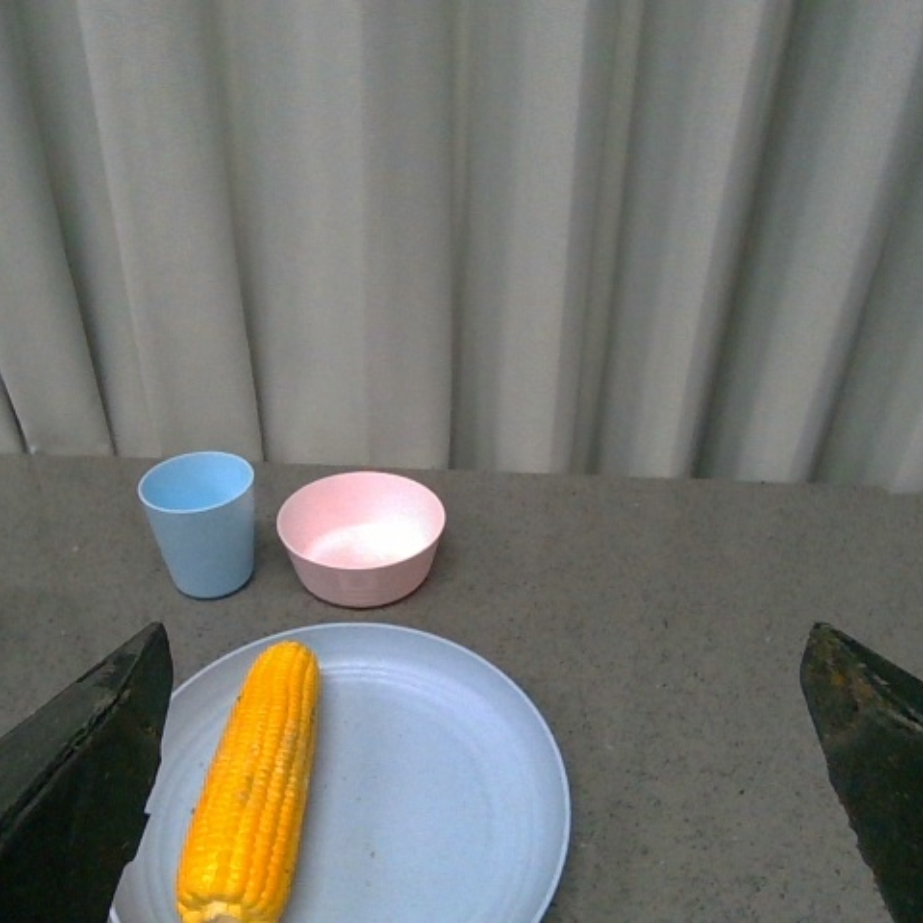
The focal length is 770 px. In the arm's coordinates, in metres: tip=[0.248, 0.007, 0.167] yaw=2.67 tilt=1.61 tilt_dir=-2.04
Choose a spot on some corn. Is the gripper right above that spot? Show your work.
Corn: pixel (239, 854)
Where the gripper would land: below the picture
Gap right in the picture ≈ -0.086 m
Gap up in the picture ≈ 0.130 m
Picture right, in the arm's axes = (cos(yaw), sin(yaw)) = (cos(2.67), sin(2.67)) = (-0.891, 0.454)
Picture up, in the arm's axes = (-sin(yaw), cos(yaw)) = (-0.454, -0.891)
Move = gap right × picture right + gap up × picture up = -0.086 × (-0.891, 0.454) + 0.130 × (-0.454, -0.891) = (0.018, -0.155) m
New position = tip + move = (0.248, 0.007) + (0.018, -0.155) = (0.266, -0.148) m
Length of the move = √(0.018² + (-0.155)²) = 0.156 m
Lined up (within 0.02 m)? 0.156 ≥ 0.02, so no
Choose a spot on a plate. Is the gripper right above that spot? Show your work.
Plate: pixel (439, 793)
Where the gripper would land: below the picture
Gap right in the picture ≈ -0.001 m
Gap up in the picture ≈ 0.197 m
Picture right, in the arm's axes = (cos(yaw), sin(yaw)) = (cos(2.67), sin(2.67)) = (-0.891, 0.454)
Picture up, in the arm's axes = (-sin(yaw), cos(yaw)) = (-0.454, -0.891)
Move = gap right × picture right + gap up × picture up = -0.001 × (-0.891, 0.454) + 0.197 × (-0.454, -0.891) = (-0.089, -0.176) m
New position = tip + move = (0.248, 0.007) + (-0.089, -0.176) = (0.159, -0.169) m
Length of the move = √((-0.089)² + (-0.176)²) = 0.197 m
Lined up (within 0.02 m)? 0.197 ≥ 0.02, so no
